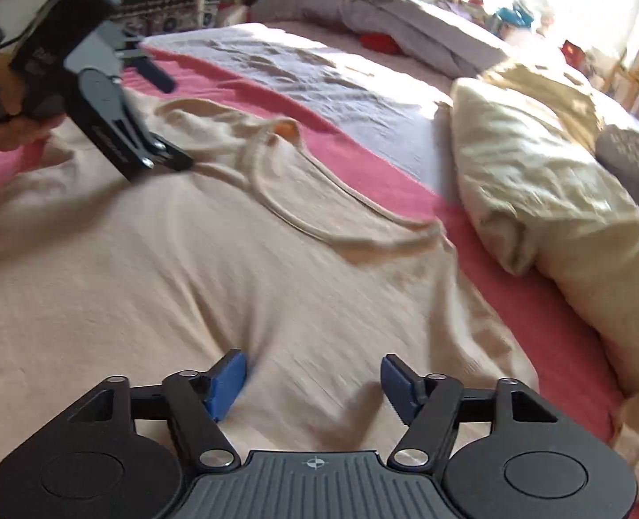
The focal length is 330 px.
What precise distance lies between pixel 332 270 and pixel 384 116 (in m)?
0.296

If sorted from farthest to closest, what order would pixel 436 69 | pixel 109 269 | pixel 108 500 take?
pixel 436 69, pixel 109 269, pixel 108 500

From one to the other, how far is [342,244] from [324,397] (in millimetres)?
103

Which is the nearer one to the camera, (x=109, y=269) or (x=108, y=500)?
(x=108, y=500)

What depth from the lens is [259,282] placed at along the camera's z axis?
182 millimetres

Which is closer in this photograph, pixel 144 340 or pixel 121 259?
pixel 144 340

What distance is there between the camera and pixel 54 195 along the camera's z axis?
18.9 cm

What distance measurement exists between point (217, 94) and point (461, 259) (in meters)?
0.316

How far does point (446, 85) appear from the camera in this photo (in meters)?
0.612

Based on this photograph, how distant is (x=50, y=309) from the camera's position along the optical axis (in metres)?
0.135

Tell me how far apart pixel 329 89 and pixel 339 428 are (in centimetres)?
43.9

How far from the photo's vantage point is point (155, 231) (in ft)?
0.616

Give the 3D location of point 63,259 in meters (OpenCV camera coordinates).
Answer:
(-0.156, -0.003, 0.158)

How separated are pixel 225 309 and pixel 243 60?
477 mm

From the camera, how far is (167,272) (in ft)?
0.559

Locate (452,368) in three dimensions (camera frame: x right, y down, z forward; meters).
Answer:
(0.075, 0.060, 0.168)

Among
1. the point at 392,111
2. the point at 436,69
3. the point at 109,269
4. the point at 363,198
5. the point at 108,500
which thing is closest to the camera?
the point at 108,500

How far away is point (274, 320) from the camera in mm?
168

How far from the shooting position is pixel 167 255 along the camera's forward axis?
17.8 cm

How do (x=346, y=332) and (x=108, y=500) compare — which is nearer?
(x=108, y=500)

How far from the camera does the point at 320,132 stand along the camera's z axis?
325mm

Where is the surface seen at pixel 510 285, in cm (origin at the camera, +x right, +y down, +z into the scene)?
(15.6, 1.9, 23.8)

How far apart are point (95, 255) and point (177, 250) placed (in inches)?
2.10
